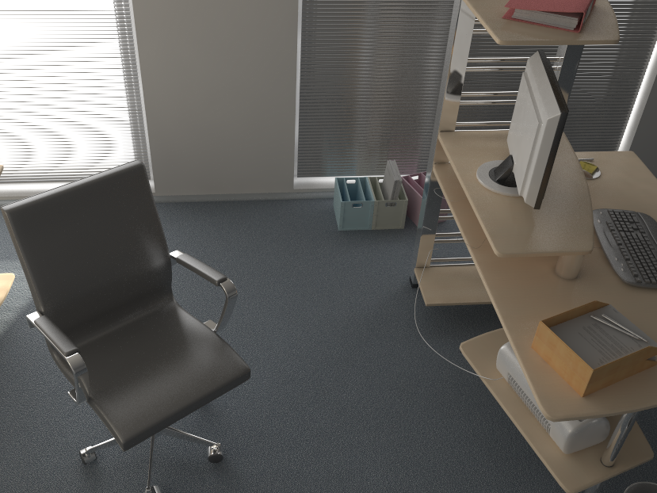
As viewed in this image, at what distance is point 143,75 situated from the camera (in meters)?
3.58

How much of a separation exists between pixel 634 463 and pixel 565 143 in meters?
1.30

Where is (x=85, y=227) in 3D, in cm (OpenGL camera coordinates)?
(-81, 6, -231)

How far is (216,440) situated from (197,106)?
1.81 m

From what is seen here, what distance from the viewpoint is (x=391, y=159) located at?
13.7ft

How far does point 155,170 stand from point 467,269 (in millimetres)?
1802

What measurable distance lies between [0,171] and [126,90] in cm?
101

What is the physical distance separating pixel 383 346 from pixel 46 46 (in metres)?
2.23

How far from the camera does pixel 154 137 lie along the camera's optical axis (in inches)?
150

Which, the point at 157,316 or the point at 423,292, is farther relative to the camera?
the point at 423,292

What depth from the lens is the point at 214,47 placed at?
11.6 ft

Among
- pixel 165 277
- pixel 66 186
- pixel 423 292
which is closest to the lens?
pixel 66 186

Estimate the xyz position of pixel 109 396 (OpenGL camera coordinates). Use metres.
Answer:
(-0.70, -0.48, -2.22)

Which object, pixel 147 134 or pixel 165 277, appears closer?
pixel 165 277

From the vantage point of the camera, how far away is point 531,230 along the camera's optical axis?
2.47m

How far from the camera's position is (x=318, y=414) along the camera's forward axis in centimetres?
289

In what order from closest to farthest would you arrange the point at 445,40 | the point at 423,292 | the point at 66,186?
the point at 66,186
the point at 423,292
the point at 445,40

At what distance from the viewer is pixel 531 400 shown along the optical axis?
8.37ft

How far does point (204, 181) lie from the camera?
402cm

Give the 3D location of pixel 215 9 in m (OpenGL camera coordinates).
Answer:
(-0.55, 1.16, -3.42)

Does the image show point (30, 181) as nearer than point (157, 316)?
No

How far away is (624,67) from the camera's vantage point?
3981 millimetres

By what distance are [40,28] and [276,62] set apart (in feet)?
3.86
